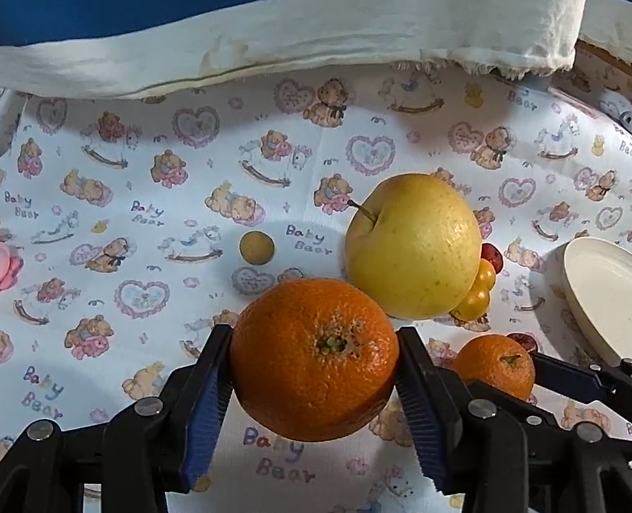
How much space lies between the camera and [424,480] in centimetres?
16.5

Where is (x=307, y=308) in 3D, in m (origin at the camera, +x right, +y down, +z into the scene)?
(-0.002, 0.014, 0.101)

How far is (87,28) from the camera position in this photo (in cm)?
16.5

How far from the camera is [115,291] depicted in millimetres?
225

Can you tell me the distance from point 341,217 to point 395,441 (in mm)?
181

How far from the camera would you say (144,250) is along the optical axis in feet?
0.841

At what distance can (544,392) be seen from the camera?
21.3 centimetres

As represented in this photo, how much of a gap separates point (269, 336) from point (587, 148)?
1.023ft

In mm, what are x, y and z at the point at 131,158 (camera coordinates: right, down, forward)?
(-146, -76, 269)

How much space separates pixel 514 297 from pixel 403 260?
0.146 metres

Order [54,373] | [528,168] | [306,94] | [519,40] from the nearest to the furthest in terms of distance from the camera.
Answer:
[519,40] < [54,373] < [306,94] < [528,168]

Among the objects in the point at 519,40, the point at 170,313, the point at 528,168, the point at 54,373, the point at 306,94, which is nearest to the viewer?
the point at 519,40

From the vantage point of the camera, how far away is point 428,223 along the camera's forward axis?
196 millimetres

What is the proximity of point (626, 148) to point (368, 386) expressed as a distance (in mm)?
339

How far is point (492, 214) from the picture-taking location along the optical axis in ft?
1.014

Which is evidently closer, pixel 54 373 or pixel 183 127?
pixel 54 373

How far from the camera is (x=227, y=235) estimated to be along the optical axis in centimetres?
28.3

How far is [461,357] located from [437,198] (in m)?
0.091

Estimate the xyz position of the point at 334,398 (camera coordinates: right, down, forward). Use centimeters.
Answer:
(0.5, 3.6, 9.2)

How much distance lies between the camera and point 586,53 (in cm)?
31.6

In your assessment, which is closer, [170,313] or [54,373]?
[54,373]

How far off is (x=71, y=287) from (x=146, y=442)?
20.6 cm

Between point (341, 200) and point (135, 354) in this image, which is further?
point (341, 200)
